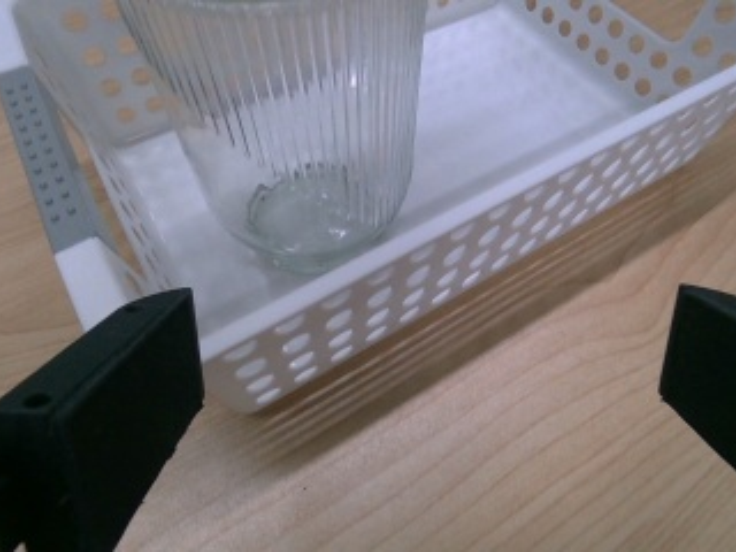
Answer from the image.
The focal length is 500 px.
pixel [330, 307] vs pixel [362, 502], which is further away
Answer in JSON.
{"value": "pixel [362, 502]"}
pixel [194, 231] vs pixel [376, 281], which is further away
Answer in JSON.
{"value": "pixel [194, 231]"}
How far away does pixel [231, 456] sit from the point where this was shot (mm)? No need to be exact. Answer in JSON.
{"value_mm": 171}
what depth is pixel [208, 474] at
Report lengths in mm. No need to be exact. Answer in JSON.
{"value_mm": 168}
What's the range from the camera to pixel [169, 509] (mm)? No need to be exact. Answer in JSON.
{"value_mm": 163}
What distance separates pixel [208, 474] from pixel [362, 502] (mm)? No need to be exact. Answer in JSON.
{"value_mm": 53}
